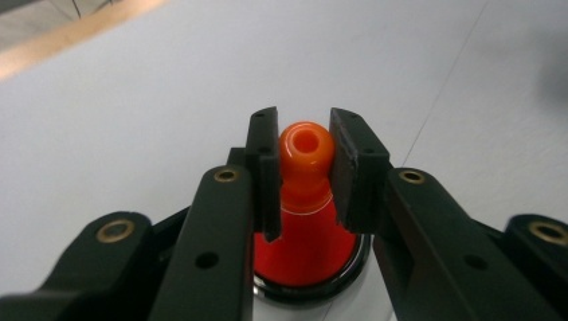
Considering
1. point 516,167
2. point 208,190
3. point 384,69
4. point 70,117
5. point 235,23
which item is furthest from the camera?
point 235,23

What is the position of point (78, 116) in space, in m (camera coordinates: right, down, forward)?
(-0.144, -0.031, 0.202)

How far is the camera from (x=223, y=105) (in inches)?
8.12

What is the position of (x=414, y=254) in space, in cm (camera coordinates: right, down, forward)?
(2.8, 2.0, 6.2)

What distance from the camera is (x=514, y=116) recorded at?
0.194 metres

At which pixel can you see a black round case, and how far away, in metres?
[314,289], 0.116 metres

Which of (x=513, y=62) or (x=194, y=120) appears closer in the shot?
(x=194, y=120)

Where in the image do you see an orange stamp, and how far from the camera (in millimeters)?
(305, 151), 105 millimeters

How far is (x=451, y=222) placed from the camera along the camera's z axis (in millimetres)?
61

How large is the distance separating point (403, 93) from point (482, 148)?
64 millimetres

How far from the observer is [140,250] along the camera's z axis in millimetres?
56

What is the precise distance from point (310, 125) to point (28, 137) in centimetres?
19.7

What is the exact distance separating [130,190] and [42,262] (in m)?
0.050

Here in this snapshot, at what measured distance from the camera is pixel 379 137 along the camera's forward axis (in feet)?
0.604

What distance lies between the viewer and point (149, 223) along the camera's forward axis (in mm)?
62

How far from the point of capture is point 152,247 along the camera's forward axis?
0.206ft

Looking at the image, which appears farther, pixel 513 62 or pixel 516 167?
pixel 513 62

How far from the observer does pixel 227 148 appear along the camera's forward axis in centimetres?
18.1
